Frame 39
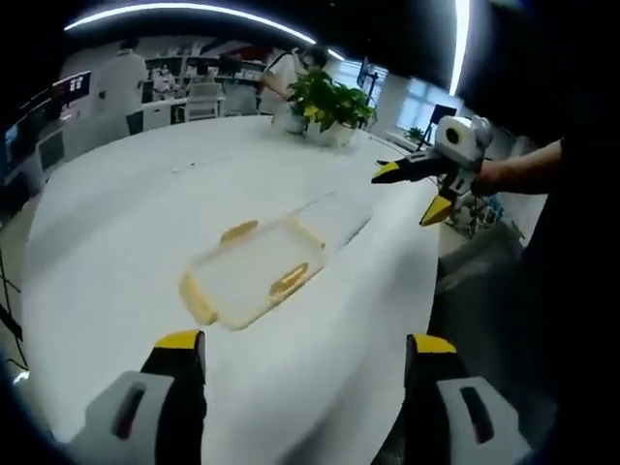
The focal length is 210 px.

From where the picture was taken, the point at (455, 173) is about 22.8 centimeters away.
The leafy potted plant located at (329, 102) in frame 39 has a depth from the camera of 66.2 centimeters.
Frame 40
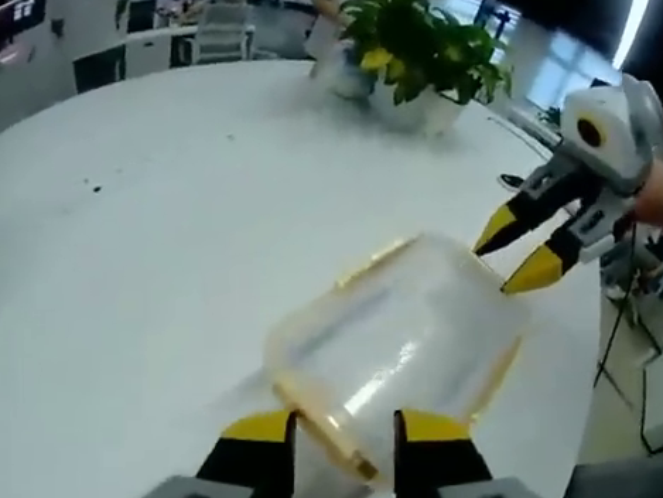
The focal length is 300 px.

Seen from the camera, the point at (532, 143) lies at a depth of 114.4 centimeters.
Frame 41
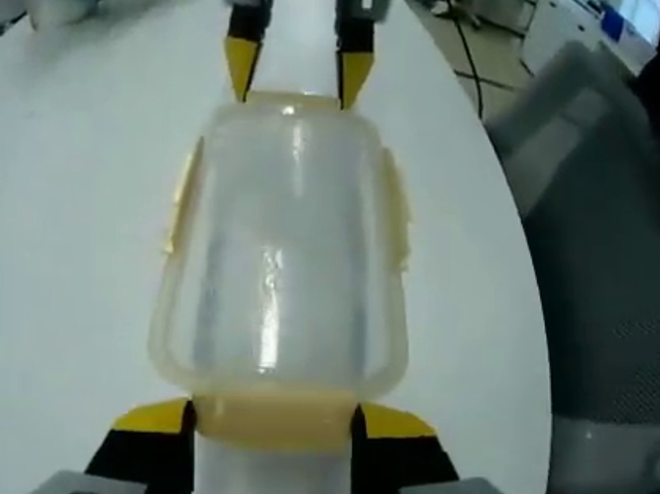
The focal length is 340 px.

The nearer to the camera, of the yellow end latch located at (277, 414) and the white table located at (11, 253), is the yellow end latch.
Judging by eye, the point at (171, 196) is 25.6 centimeters from the camera.
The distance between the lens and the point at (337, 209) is 21.4 centimeters.
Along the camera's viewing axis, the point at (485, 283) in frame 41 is 25.6 centimeters out.
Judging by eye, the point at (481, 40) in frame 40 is 41.8 centimeters from the camera.
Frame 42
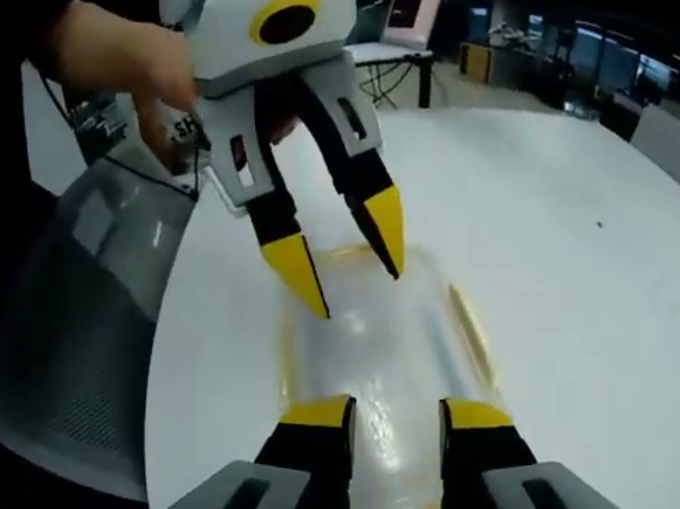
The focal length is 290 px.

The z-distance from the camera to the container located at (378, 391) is 20.1 centimeters.
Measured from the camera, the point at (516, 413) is 16.5 centimeters away.
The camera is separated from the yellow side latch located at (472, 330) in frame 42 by 22.3 centimeters.
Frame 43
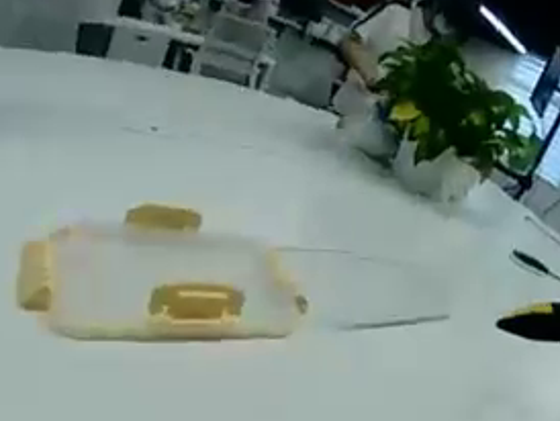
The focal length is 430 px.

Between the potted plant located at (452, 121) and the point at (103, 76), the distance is 72.4 centimeters.
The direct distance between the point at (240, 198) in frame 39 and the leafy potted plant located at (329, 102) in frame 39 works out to 58.5 centimeters.
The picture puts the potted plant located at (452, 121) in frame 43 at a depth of 81.6 centimeters.
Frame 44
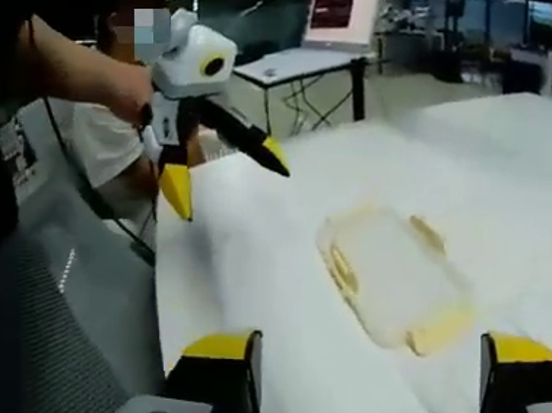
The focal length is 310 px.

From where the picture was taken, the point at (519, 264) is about 24.3 centimeters away.
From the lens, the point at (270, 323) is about 27.1 centimeters away.
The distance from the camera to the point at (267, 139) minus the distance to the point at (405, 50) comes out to -404.3 centimeters.
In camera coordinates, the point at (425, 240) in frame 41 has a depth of 26.7 centimeters.
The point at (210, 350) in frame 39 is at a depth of 16.4 centimeters.
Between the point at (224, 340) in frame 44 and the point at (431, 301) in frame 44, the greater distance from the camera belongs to the point at (431, 301) in frame 44.
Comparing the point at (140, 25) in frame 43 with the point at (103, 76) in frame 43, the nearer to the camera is the point at (103, 76) in frame 43.
